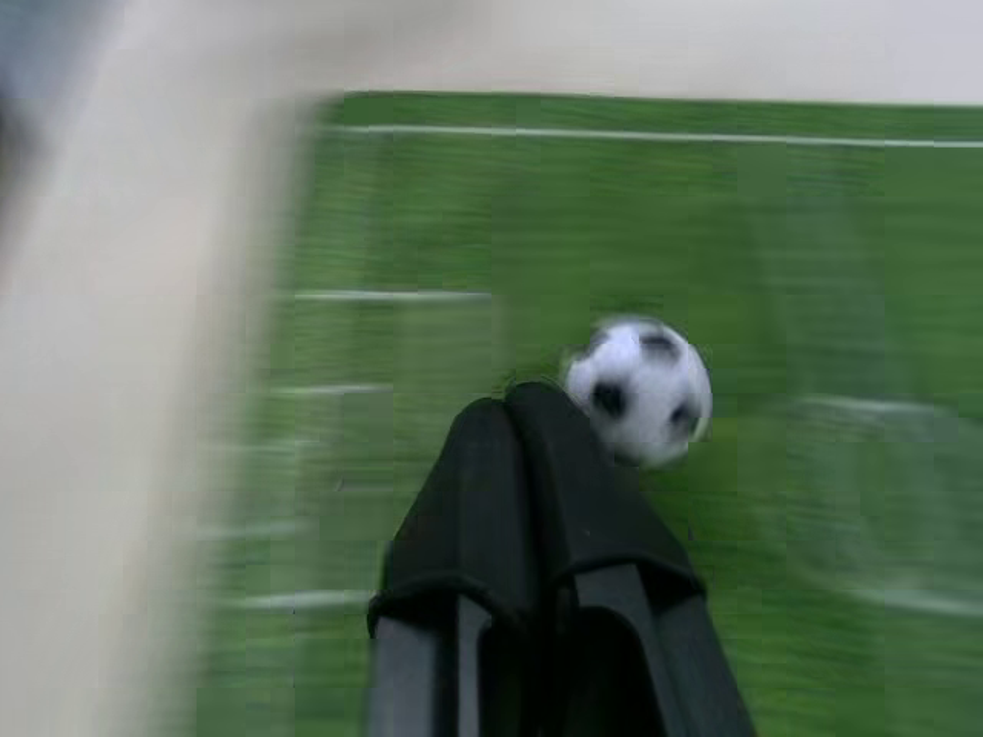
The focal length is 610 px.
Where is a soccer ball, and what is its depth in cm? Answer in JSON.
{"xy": [639, 383], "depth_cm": 9.2}
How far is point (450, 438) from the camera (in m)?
0.089
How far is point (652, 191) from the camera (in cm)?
13.7
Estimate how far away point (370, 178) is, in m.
0.140
